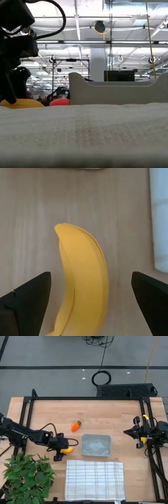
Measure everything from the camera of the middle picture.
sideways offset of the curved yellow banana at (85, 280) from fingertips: 0.6cm left
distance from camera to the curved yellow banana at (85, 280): 10.9cm
